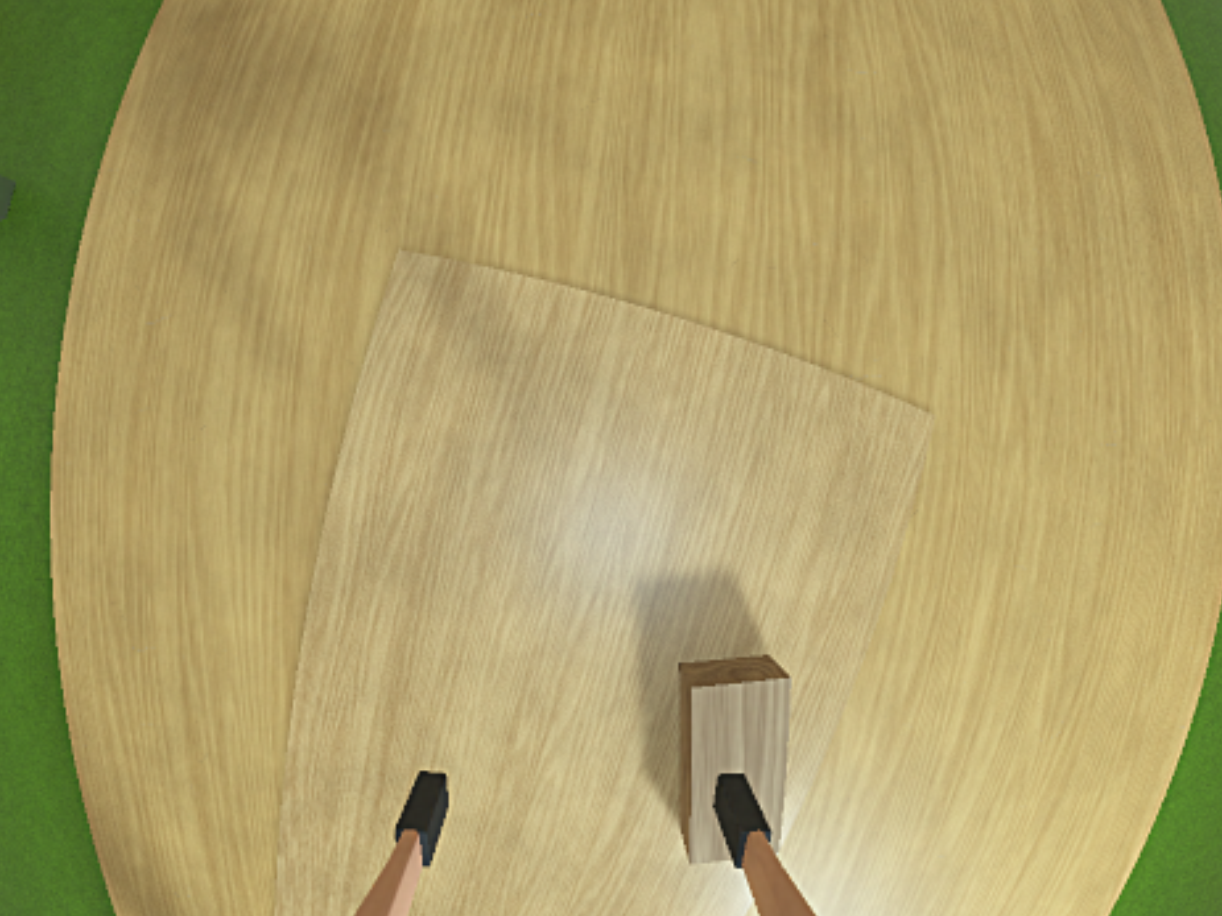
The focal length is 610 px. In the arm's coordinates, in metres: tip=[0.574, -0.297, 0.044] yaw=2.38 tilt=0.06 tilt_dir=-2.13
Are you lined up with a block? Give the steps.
Block: pixel (732, 740)
Going straight down, the gripper lands at: (580, 678)
Gap right in the picture ~ 0.063 m
Gap up in the picture ~ -0.017 m
Picture right, in the arm's axes = (cos(yaw), sin(yaw)) = (cos(2.38), sin(2.38)) = (-0.724, 0.690)
Picture up, in the arm's axes = (-sin(yaw), cos(yaw)) = (-0.690, -0.724)
Move = gap right * picture right + gap up * picture up = 0.063 * (-0.724, 0.690) + (-0.017) * (-0.690, -0.724) = (-0.034, 0.056) m
New position = tip + move = (0.574, -0.297) + (-0.034, 0.056) = (0.540, -0.241) m
Length of the move = sqrt((-0.034)**2 + 0.056**2) = 0.066 m
Lined up (within 0.02 m)? 0.066 >= 0.02, so no
